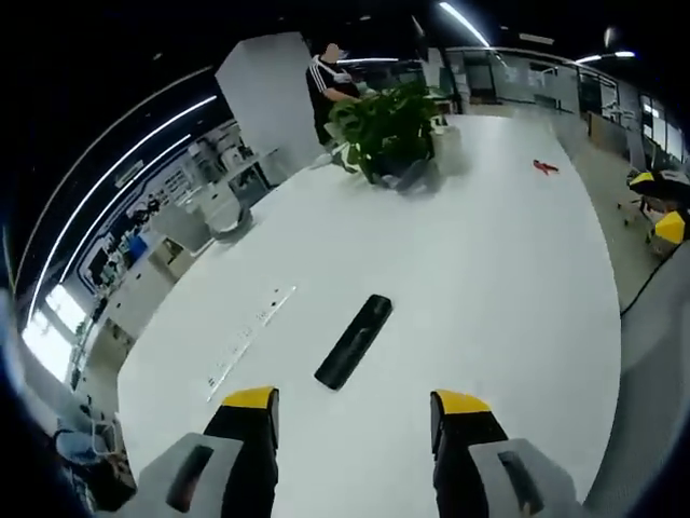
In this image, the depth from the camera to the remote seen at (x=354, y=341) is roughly 30 cm.
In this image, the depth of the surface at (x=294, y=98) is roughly 170 cm.
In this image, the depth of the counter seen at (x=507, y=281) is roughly 29 cm.
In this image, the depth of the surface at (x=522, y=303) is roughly 26 cm.
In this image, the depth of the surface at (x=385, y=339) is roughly 30 cm.
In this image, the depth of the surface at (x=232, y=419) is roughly 7 cm.
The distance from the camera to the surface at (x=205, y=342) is 41 cm.
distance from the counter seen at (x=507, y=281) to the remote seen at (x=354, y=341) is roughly 25 cm
